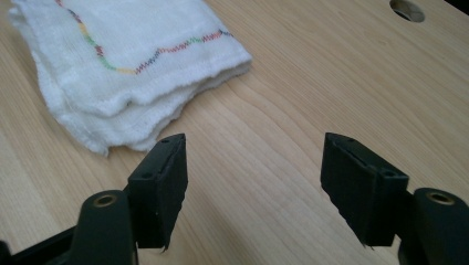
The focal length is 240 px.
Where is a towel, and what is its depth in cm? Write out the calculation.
Pixel: (129, 54)
Edges: (38, 77), (230, 77)
Size in pixels = 230 − 38 = 192 px
Actual size ≈ 13.4 cm
Depth = focal length × actual size ÷ size in pixels = 240 × 13.4 ÷ 192 = 16.8 cm
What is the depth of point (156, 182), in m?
0.067
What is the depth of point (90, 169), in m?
0.151
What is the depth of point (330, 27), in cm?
26.9
